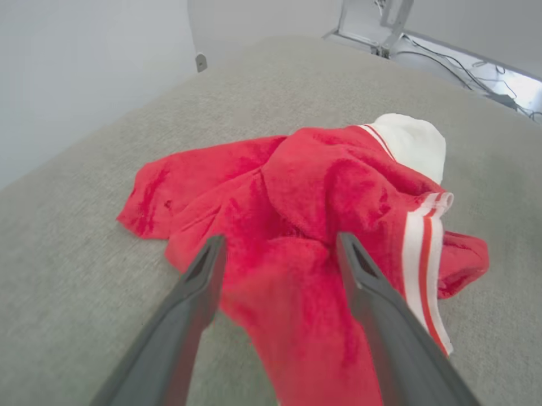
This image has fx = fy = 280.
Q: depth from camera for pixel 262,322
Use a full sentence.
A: From where the picture was taken, pixel 262,322 is about 144 mm away.
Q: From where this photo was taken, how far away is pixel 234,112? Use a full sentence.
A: From where the picture was taken, pixel 234,112 is about 341 mm away.
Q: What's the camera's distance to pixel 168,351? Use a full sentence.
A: Looking through the camera, pixel 168,351 is about 62 mm away.
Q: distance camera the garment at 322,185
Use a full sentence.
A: The garment at 322,185 appears at a camera distance of 155 mm.
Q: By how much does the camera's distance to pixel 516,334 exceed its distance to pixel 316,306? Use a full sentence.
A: From the camera, pixel 516,334 is more distant than pixel 316,306 by 55 mm.
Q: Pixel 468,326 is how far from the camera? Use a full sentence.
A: In this image, the depth of pixel 468,326 is roughly 194 mm.
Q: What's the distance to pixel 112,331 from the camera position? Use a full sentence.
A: Along the camera's viewing axis, pixel 112,331 is 180 mm out.
